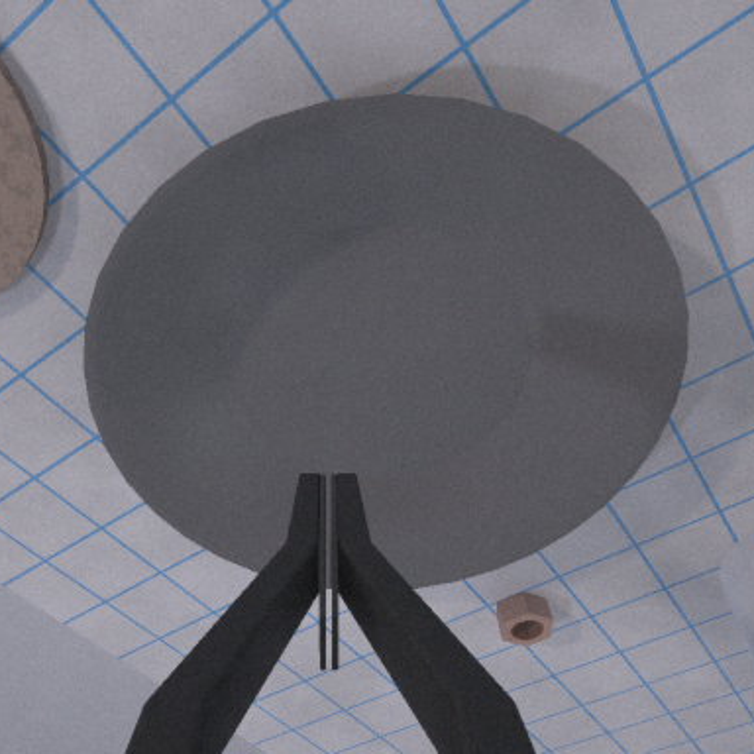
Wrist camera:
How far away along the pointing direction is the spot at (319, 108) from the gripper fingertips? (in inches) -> 1.9 inches along the approach axis.
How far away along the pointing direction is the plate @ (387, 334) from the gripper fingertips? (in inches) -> 2.6 inches along the approach axis.
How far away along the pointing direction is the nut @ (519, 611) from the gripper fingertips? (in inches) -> 2.3 inches along the approach axis.
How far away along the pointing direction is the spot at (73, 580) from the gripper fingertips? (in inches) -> 2.7 inches along the approach axis.
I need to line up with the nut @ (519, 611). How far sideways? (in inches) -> Should be 2.9 inches to the right.
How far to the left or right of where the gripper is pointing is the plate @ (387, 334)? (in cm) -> For the plate @ (387, 334): 1.7 centimeters to the right.
